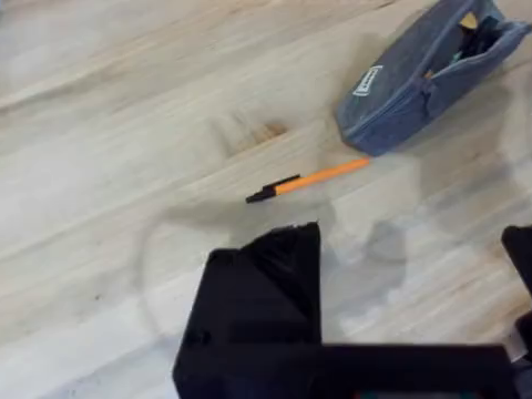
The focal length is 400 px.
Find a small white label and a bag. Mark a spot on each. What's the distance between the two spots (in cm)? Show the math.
Small white label: at (362, 90), depth: about 42.3 cm
Bag: at (433, 64), depth: about 39.5 cm
Difference across the image: about 6.9 cm
Depth difference = 42.3 - 39.5 = 2.8 cm
Total distance = sqrt(difference across the image^2 + depth difference^2) = sqrt(6.9^2 + 2.8^2) = 7.4 cm
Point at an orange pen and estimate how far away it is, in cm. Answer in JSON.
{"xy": [288, 184], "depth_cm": 44.0}
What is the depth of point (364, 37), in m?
0.474
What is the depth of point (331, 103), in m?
0.461
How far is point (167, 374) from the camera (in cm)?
40.8
